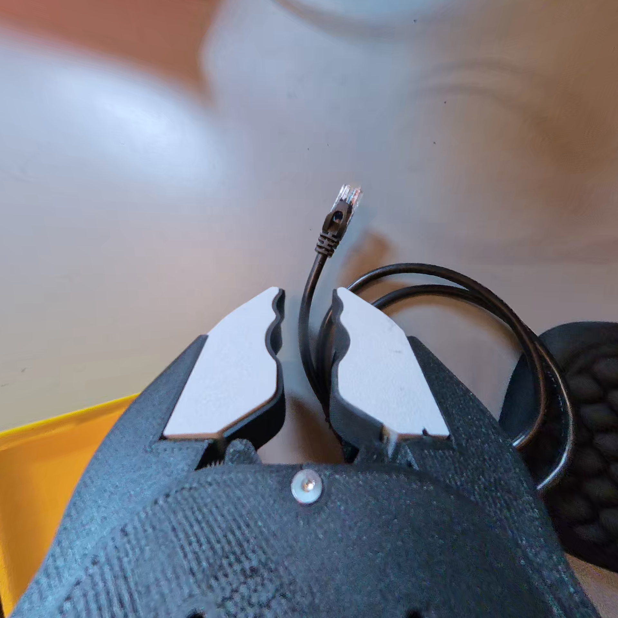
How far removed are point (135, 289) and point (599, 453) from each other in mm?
271

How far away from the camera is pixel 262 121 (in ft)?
0.535

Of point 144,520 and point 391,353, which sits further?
point 391,353

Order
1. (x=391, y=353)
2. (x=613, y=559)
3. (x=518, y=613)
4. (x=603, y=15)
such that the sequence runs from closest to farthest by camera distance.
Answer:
(x=518, y=613) → (x=391, y=353) → (x=613, y=559) → (x=603, y=15)

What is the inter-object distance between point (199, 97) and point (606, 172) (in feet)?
0.822

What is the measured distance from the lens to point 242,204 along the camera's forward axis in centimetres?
16.2

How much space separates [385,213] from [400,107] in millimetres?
66

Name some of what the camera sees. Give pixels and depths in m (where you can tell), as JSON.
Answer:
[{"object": "yellow bin", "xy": [43, 451], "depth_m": 0.161}, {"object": "blurred pale tabletop", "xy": [117, 250], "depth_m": 0.165}, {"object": "black ethernet cord", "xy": [304, 321]}]

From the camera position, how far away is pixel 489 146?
6.13 inches

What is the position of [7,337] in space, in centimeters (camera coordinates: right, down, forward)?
(-19.3, 1.8, 16.6)

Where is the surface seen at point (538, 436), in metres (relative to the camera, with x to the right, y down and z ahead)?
(0.118, 0.065, 0.133)

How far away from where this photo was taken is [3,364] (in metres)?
0.166

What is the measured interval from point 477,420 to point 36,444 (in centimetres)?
23.9

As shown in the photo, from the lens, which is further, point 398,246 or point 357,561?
point 398,246

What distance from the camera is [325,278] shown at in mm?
159

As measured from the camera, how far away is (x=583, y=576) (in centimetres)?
14.6

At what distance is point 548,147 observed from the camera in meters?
0.154

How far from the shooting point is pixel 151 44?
6.58 inches
